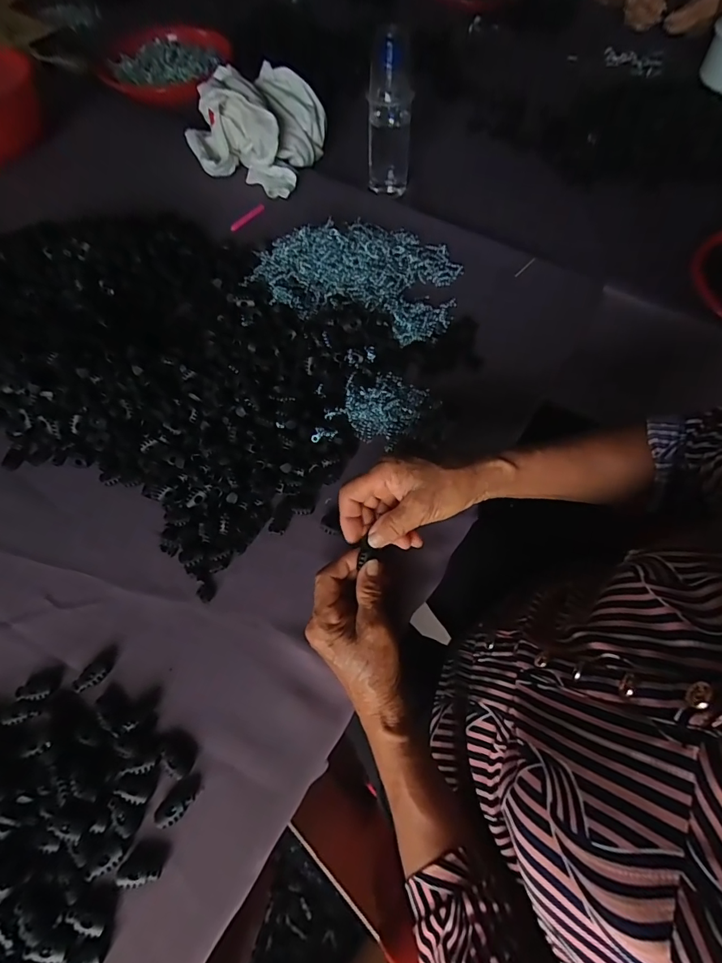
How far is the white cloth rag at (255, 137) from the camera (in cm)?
67.5
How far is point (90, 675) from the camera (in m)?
0.37
